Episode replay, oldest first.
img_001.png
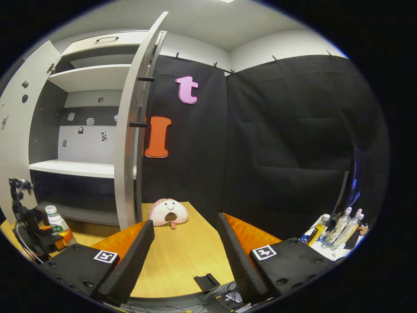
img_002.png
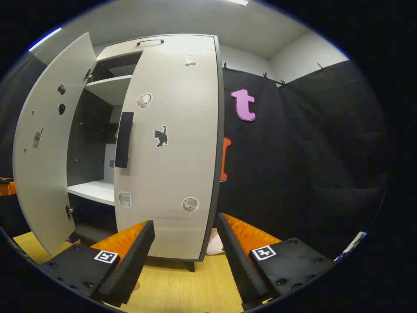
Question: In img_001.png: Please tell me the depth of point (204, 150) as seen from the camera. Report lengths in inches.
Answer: The image puts point (204, 150) at a depth of 42 inches.

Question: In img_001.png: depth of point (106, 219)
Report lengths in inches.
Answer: The camera sees point (106, 219) at a depth of 13 inches.

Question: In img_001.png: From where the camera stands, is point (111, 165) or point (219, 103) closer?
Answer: From the camera's viewpoint, the closer of point (111, 165) and point (219, 103) is point (111, 165).

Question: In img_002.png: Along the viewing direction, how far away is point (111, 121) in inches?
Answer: Point (111, 121) appears at a camera distance of 23 inches.

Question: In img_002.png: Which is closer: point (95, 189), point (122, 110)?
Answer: For point (95, 189) versus point (122, 110), closer to the camera is point (122, 110).

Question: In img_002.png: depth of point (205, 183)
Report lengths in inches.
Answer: The distance between the lens and point (205, 183) is 13 inches.

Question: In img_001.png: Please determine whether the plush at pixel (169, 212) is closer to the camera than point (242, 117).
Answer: Yes

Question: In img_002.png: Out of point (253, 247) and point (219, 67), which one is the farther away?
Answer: Of point (253, 247) and point (219, 67), the one with the larger depth is point (219, 67).

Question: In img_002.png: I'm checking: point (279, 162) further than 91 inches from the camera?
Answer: No

